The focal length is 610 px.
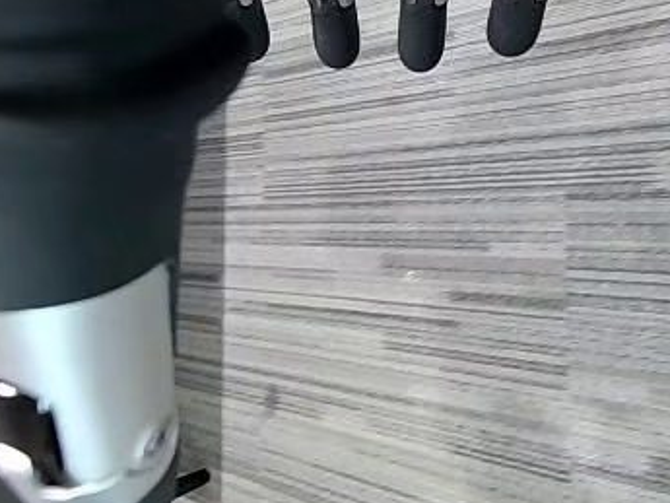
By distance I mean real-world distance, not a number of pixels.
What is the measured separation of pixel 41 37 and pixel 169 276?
0.032m

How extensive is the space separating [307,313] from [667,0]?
22.64 inches

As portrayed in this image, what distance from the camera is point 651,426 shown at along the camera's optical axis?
0.585 meters

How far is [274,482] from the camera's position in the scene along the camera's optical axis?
0.918 m

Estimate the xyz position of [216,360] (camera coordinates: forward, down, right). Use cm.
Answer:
(100.2, 17.1, -18.9)

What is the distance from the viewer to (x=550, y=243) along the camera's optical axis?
0.630m

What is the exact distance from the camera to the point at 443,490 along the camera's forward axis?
73.7 cm

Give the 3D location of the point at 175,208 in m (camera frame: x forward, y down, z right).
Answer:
(0.066, -0.005, -0.017)

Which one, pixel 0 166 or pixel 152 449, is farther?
pixel 152 449

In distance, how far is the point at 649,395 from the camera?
0.582 meters

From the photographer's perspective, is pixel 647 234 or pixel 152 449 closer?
pixel 152 449

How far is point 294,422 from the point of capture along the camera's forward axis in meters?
0.891

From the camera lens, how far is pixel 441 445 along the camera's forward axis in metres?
0.734

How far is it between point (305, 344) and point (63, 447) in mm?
814

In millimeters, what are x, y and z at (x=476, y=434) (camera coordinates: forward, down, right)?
(703, 205, 161)

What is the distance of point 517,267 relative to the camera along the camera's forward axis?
2.152 feet

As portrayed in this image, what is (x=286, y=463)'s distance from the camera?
90.2cm

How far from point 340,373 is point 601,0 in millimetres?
547

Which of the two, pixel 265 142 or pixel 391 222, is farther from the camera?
pixel 265 142

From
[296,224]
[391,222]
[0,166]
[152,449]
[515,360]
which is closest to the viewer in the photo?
[0,166]

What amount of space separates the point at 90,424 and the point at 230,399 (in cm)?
94.8

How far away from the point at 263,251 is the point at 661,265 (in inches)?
21.70

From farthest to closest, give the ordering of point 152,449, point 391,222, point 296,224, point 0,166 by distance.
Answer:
point 296,224 > point 391,222 > point 152,449 > point 0,166
